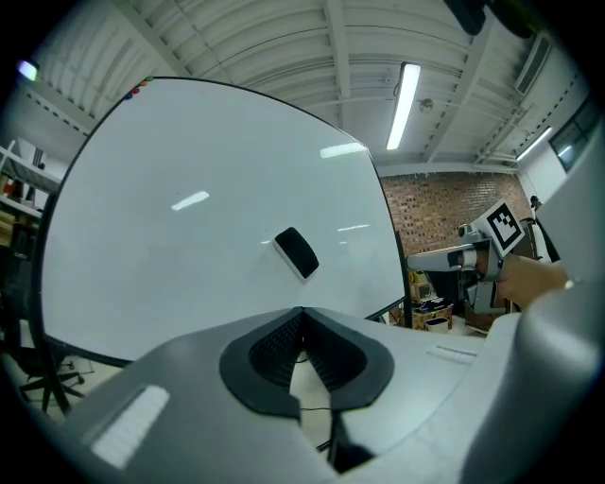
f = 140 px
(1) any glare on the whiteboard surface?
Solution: yes, a few bright light reflections
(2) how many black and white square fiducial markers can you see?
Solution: just one
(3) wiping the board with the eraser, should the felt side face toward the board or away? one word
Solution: toward
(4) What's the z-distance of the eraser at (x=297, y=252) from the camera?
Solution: Approximately 30.2 cm.
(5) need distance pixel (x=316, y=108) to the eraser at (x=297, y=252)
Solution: Approximately 252.4 cm.
